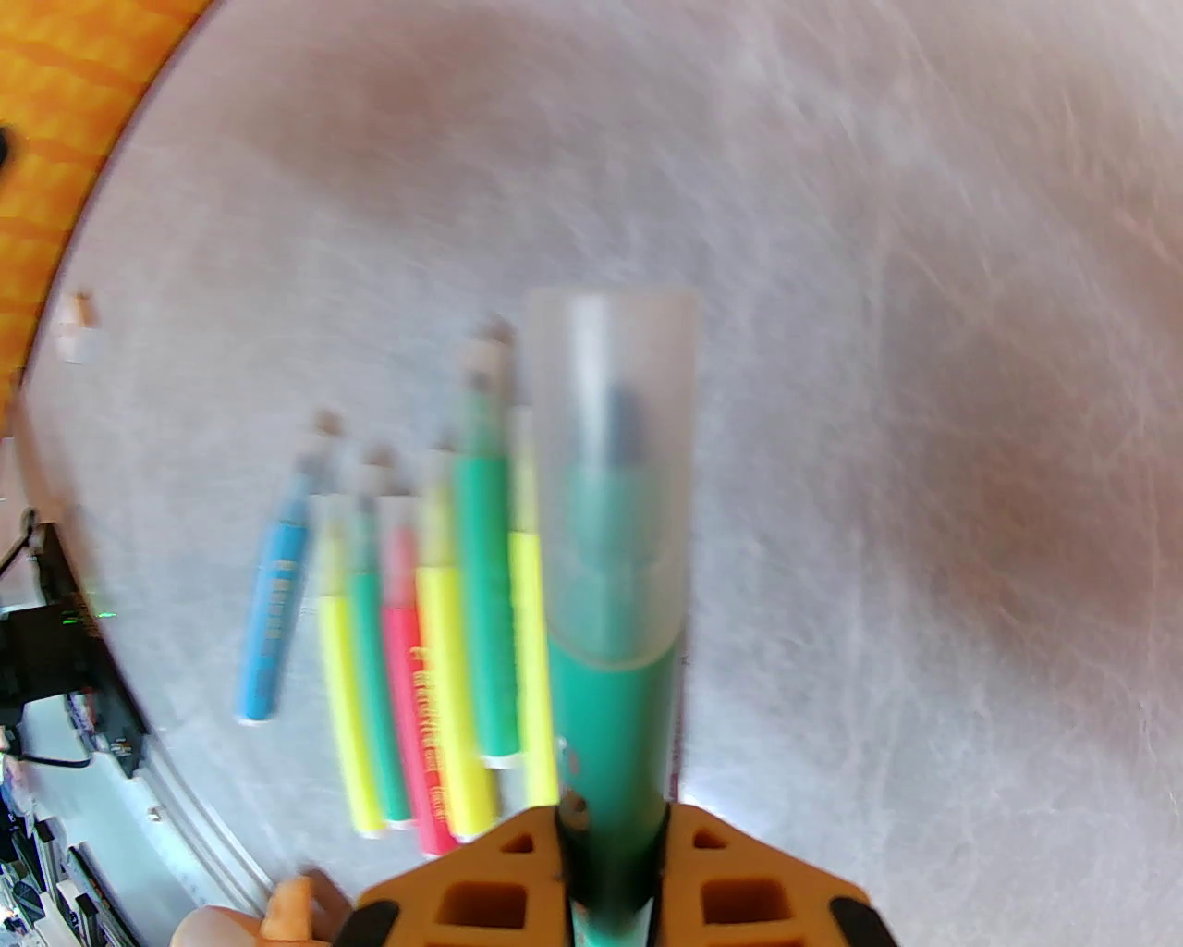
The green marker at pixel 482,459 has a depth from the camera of 184 mm.
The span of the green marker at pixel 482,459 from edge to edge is 14 mm.
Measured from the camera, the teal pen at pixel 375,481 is 205 mm away.
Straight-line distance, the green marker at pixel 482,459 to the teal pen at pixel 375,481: 48 mm.
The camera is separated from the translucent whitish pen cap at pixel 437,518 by 190 mm.
